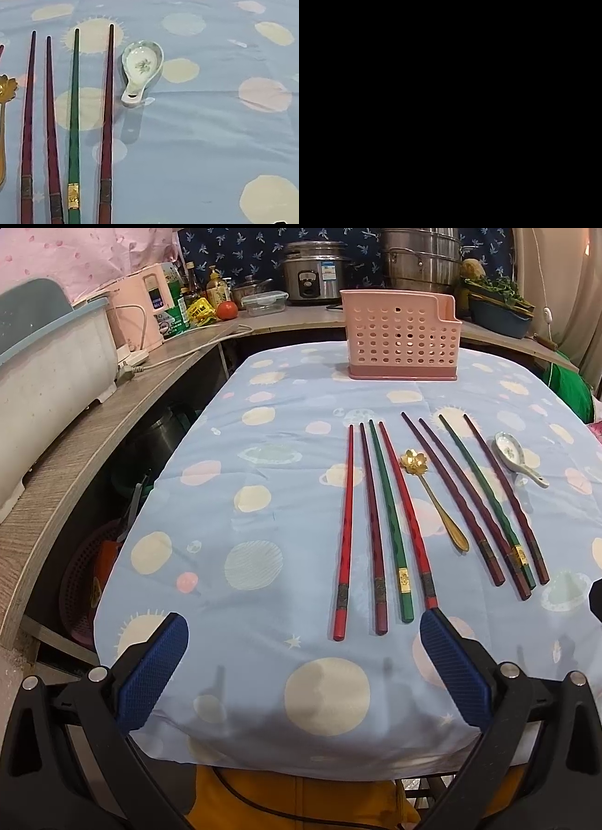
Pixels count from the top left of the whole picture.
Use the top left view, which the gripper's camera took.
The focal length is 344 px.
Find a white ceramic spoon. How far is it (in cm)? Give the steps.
Position in the image: (140, 70)
Opposite edges: (122, 74), (158, 74)
Size in pixels = 158 - 122 = 36 px
True size ≈ 3.2 cm
Depth = focal length * true size / size in pixels = 344 * 3.2 / 36 = 30.6 cm
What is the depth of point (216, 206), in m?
0.210
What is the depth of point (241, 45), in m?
0.330
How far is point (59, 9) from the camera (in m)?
0.399
